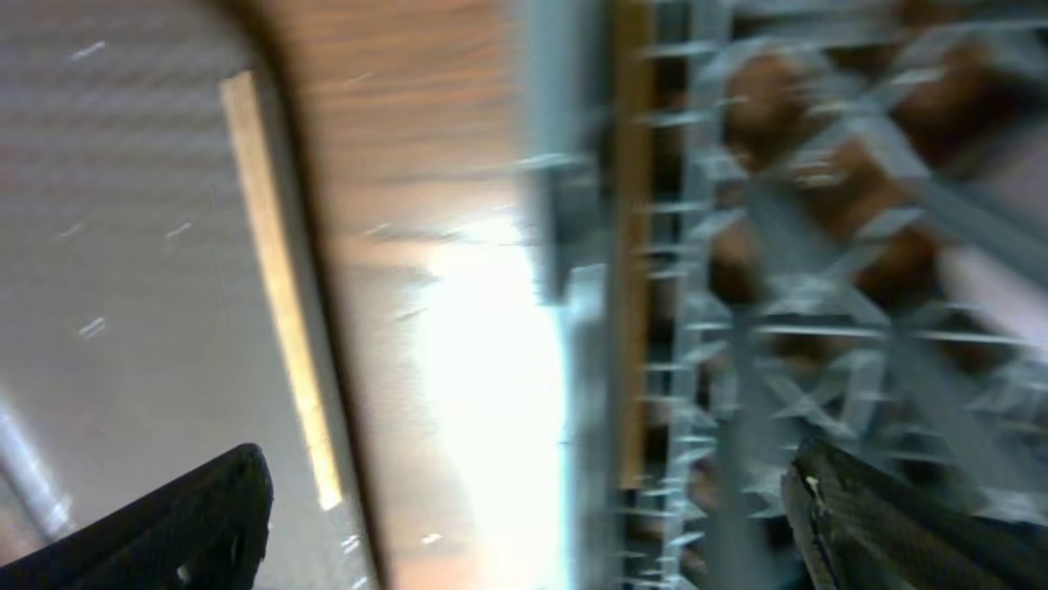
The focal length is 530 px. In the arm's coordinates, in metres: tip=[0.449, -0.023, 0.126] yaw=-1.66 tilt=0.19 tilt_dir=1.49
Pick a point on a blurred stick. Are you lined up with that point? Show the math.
Blurred stick: pixel (632, 281)
Going straight down, the gripper lands at: (586, 241)
Gap right in the picture ≈ 0.020 m
Gap up in the picture ≈ -0.008 m
Picture right, in the arm's axes = (cos(yaw), sin(yaw)) = (cos(-1.66), sin(-1.66)) = (-0.089, -0.996)
Picture up, in the arm's axes = (-sin(yaw), cos(yaw)) = (0.996, -0.089)
Move = gap right × picture right + gap up × picture up = 0.020 × (-0.089, -0.996) + (-0.008) × (0.996, -0.089) = (-0.010, -0.019) m
New position = tip + move = (0.449, -0.023) + (-0.010, -0.019) = (0.439, -0.042) m
Distance to move = √((-0.010)² + (-0.019)²) = 0.021 m
Lined up (within 0.02 m)? 0.021 ≥ 0.02, so no
